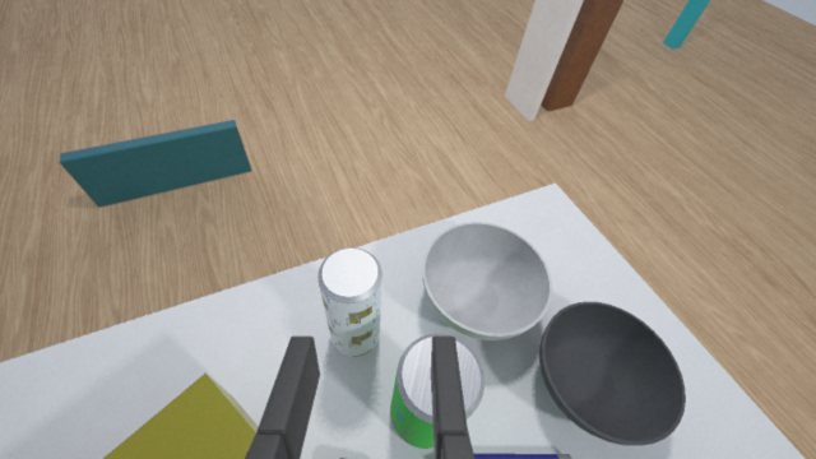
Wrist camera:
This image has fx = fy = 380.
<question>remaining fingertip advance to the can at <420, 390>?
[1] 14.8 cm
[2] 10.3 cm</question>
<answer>[2]</answer>
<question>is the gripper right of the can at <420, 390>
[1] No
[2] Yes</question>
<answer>[1]</answer>
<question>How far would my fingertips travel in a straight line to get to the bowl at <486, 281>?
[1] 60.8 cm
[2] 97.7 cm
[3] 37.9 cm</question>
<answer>[3]</answer>
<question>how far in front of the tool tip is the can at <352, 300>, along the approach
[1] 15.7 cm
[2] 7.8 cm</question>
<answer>[1]</answer>
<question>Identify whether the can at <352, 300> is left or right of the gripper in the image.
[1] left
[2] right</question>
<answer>[1]</answer>
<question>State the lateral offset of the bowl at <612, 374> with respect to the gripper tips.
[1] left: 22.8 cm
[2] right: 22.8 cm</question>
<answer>[2]</answer>
